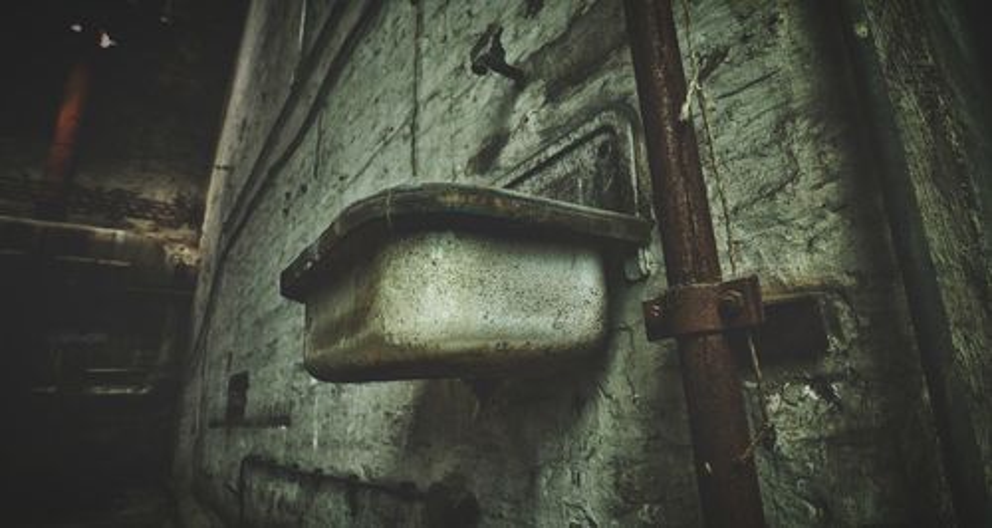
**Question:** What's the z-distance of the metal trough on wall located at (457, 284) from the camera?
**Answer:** 71.9 centimeters.

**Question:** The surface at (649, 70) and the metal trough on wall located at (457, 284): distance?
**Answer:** 33.8 centimeters.

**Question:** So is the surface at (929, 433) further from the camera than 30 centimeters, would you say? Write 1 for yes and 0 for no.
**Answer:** 1

